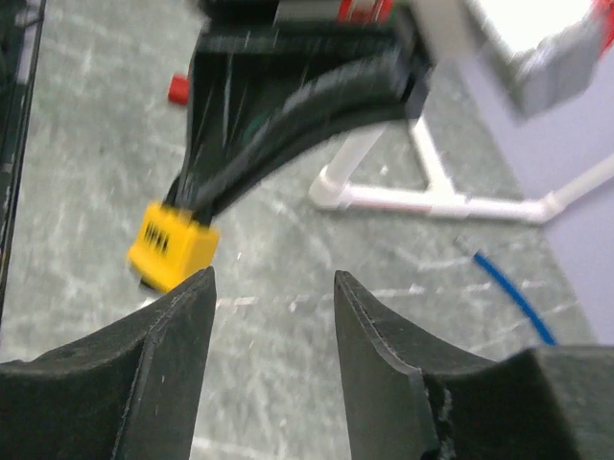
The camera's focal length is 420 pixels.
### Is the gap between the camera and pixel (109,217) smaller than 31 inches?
yep

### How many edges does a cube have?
Twelve edges

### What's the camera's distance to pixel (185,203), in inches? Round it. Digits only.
8

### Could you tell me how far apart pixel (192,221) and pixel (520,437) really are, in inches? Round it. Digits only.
7

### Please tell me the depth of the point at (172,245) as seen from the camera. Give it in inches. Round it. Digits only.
8

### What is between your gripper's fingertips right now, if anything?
Nothing

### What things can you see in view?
I can see my two dark gripper fingers, a black curved object with a yellow end, white pipes, a blue stick-like object and a small red object on a grey speckled surface.

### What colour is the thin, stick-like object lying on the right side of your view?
The thin, stick-like object is blue.

